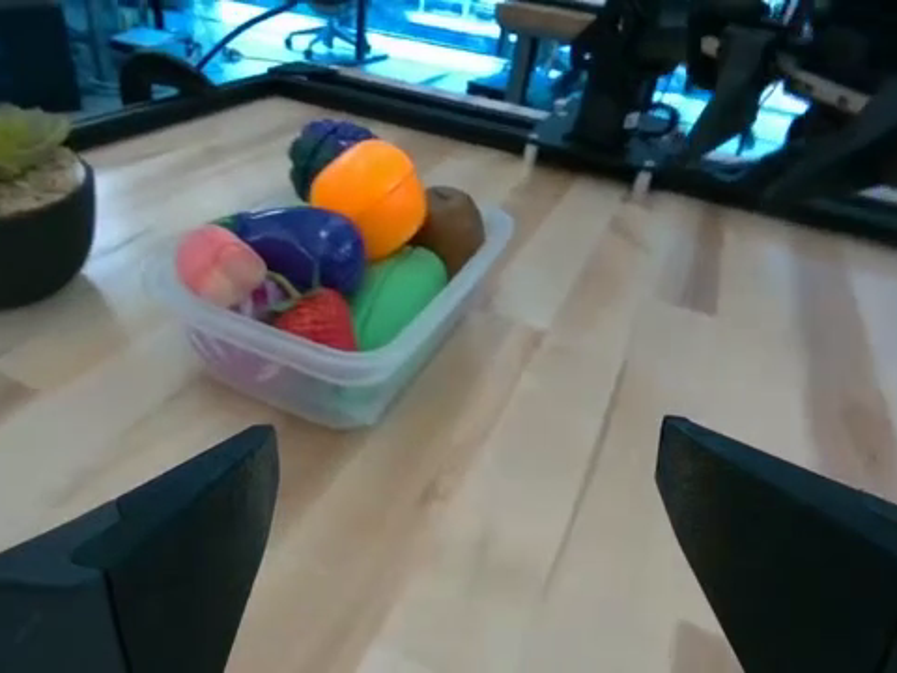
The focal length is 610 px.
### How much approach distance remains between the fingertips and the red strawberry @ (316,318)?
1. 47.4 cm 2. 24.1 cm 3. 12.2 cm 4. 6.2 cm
3.

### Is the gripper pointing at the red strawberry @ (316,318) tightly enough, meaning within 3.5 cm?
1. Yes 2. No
2.

